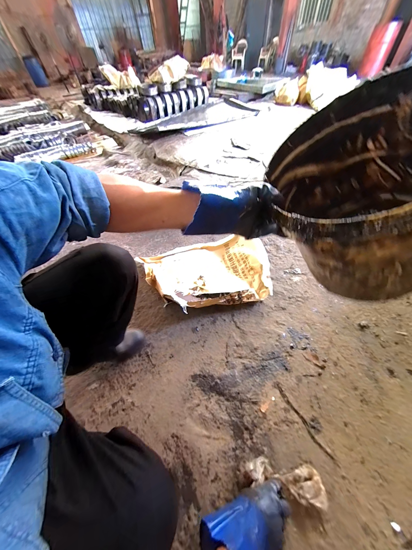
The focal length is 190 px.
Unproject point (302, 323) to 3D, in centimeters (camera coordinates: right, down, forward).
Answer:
(39.2, 19.7, 77.1)

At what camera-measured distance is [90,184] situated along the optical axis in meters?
0.282

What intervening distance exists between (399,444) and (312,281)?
58.1cm

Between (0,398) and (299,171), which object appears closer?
(0,398)

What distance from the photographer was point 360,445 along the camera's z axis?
1.782 ft

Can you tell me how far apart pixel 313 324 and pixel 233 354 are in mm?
351

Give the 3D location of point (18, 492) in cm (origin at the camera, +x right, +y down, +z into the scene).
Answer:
(-21.9, 25.4, 22.2)

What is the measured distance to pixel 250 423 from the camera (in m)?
0.582

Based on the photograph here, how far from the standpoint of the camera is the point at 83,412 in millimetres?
627

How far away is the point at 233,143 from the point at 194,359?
242.8cm

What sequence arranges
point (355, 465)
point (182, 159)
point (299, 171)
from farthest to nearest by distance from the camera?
point (182, 159) > point (355, 465) > point (299, 171)

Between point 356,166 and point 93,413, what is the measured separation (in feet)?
3.436

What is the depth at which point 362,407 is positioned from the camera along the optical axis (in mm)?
599

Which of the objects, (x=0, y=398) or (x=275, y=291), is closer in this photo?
(x=0, y=398)

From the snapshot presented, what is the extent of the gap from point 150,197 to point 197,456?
26.81 inches

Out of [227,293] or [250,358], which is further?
[227,293]

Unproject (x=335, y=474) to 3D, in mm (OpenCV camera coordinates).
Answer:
(349, 538, 514)

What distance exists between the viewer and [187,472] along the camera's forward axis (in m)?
0.521

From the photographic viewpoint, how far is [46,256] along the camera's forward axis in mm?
278

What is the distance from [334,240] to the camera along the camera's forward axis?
0.925 ft

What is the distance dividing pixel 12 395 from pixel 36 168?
0.267 m

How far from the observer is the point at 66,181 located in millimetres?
265

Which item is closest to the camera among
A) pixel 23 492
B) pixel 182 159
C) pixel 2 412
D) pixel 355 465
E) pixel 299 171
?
pixel 2 412
